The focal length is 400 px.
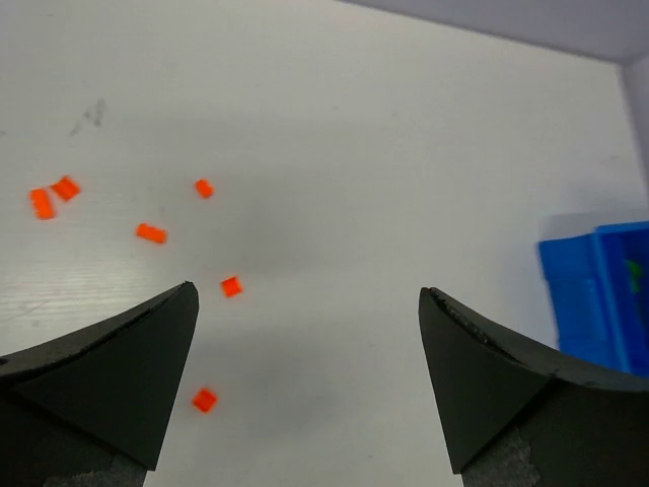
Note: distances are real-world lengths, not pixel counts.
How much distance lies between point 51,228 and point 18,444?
0.32m

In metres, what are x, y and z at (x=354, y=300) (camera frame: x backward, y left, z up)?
(-0.424, -0.033, -0.058)

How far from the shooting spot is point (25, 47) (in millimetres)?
339

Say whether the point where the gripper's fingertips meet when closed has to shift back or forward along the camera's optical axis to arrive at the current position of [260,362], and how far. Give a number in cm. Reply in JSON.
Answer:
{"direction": "forward", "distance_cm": 22.4}

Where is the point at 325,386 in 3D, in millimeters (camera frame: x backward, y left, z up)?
(-394, -2, -139)

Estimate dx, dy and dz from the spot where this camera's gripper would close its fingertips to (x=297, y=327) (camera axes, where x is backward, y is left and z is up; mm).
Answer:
(-245, 19, -63)

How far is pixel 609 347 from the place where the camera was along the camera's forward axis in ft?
1.55

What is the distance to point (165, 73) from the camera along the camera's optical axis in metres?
0.39

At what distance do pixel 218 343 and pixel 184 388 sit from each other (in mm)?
47

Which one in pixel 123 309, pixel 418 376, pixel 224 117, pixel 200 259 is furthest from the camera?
pixel 418 376

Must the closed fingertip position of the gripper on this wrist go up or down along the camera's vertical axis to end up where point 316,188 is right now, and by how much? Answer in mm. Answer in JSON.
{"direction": "up", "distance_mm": 80}

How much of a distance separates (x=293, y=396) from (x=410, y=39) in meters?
0.47

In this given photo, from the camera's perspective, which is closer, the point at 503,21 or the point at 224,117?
the point at 224,117

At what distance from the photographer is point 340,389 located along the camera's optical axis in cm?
40.0

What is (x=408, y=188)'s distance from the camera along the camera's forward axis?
479 mm

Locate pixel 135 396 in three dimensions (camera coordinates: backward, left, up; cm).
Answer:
(-10.2, 4.9, -3.9)

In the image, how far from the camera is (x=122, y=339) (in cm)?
9.5

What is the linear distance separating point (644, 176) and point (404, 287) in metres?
0.56

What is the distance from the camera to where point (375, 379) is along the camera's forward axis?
417mm

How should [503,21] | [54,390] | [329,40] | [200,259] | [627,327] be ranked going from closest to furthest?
1. [54,390]
2. [200,259]
3. [329,40]
4. [627,327]
5. [503,21]

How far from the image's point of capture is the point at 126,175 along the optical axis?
35.4cm

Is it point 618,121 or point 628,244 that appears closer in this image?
point 628,244

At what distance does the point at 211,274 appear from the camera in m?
0.37

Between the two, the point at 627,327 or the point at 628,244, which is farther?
the point at 628,244

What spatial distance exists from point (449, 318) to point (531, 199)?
1.724 feet

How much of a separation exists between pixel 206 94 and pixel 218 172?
83 millimetres

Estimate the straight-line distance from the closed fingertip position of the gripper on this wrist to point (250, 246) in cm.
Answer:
24.9
